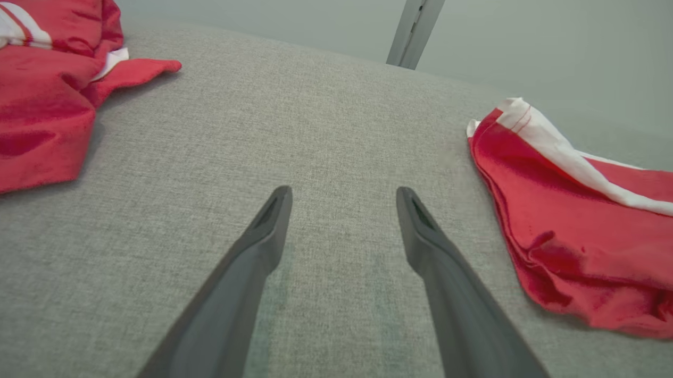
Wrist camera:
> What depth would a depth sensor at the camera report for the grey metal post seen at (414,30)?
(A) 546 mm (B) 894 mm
A
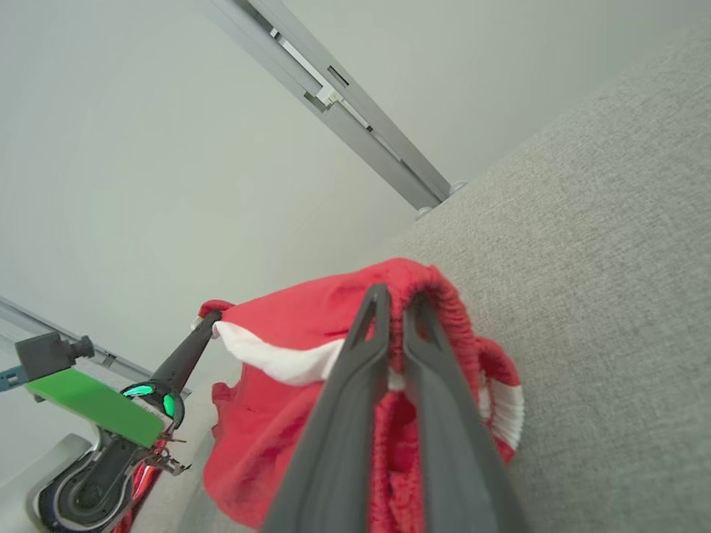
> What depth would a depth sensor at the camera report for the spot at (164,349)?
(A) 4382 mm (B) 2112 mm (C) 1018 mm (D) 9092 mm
C
